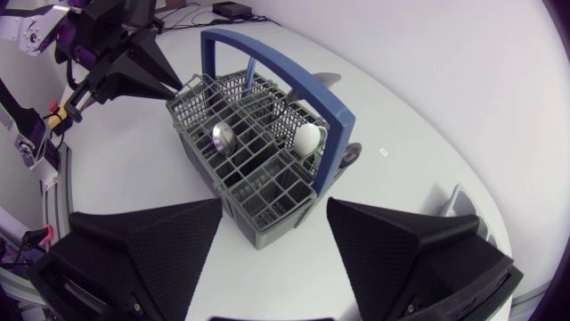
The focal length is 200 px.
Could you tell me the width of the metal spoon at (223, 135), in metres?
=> It's about 0.02 m across.
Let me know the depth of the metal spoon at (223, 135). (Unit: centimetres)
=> 19 cm.
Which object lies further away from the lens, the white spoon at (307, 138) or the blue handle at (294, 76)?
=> I think the white spoon.
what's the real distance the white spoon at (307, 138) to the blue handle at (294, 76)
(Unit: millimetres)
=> Best guess: 80 mm.
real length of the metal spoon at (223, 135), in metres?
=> It's about 0.03 m long.
